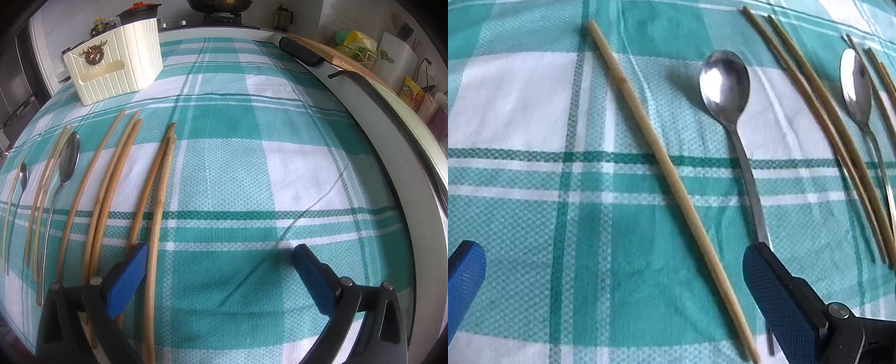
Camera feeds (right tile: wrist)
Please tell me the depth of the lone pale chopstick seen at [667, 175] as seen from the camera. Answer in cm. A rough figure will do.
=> That's 16 centimeters.
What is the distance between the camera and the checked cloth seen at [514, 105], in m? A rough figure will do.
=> Roughly 0.16 meters from the viewpoint.
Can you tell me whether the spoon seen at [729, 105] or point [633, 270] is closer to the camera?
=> Point [633, 270], I think.
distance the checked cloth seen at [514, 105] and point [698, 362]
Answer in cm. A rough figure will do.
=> roughly 17 centimeters
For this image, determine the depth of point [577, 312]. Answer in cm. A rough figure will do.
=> I'd estimate 13 centimeters.
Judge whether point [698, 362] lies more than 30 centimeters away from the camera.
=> no
